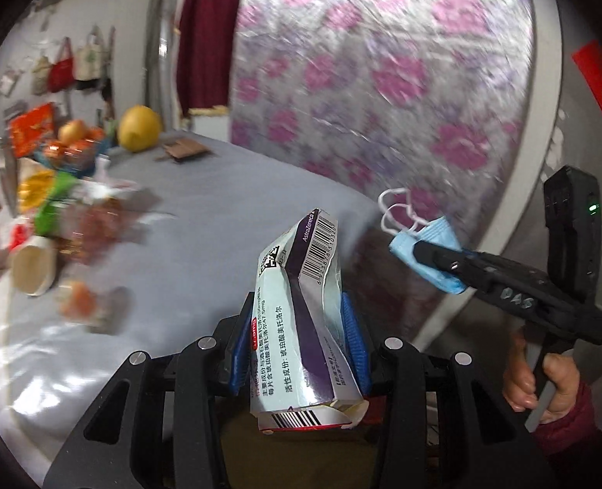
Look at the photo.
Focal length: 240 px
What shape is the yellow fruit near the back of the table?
It is roughly round.

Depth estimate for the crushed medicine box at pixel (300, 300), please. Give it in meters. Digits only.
0.096

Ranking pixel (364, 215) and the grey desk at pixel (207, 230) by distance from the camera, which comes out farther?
pixel (364, 215)

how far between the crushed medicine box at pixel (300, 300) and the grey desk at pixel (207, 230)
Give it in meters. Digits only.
0.213

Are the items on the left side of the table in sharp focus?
No, the items on the left side of the table look blurry.

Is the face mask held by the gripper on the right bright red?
No, the face mask is light blue with white ear loops.

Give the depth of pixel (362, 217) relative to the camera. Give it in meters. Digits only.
0.312

